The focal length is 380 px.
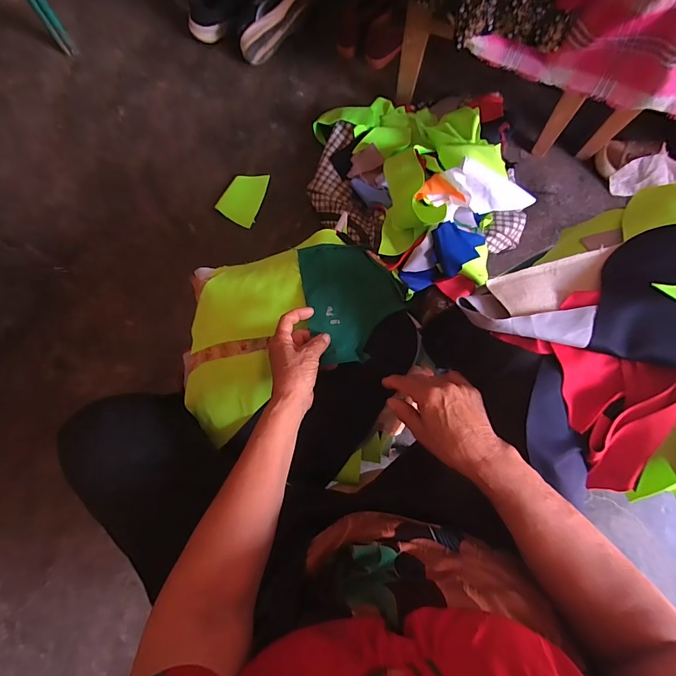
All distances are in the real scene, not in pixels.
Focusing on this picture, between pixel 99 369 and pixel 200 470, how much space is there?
0.524 metres

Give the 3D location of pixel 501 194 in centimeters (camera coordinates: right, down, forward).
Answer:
(35.9, -31.7, 84.5)

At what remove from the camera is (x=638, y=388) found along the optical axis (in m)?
0.393

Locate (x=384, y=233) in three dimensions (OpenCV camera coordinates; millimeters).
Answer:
(98, -223, 818)

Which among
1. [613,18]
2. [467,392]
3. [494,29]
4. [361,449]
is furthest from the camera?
[494,29]

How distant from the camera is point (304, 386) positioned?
44.2cm

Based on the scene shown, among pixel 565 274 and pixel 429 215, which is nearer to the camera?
pixel 565 274

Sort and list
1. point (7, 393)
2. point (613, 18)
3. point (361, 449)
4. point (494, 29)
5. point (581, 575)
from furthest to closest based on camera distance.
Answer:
point (7, 393) → point (494, 29) → point (613, 18) → point (361, 449) → point (581, 575)

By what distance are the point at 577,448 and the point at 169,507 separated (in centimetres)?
45.4

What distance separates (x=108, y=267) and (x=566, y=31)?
103.4 centimetres

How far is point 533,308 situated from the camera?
38.9 centimetres

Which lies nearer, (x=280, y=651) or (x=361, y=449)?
(x=280, y=651)

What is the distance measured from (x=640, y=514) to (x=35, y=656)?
1.282m

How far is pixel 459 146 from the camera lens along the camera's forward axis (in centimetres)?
81.4

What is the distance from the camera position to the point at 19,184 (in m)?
0.940

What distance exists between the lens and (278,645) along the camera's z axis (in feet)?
0.934

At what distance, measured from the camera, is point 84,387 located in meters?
0.854

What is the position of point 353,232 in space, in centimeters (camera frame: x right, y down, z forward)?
(3.2, -22.7, 82.8)

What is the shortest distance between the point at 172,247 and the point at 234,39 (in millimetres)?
565

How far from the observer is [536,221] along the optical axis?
95.1 cm

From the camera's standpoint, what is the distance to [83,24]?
1.014 m

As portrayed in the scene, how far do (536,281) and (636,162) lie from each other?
0.796m

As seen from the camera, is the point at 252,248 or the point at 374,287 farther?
the point at 252,248
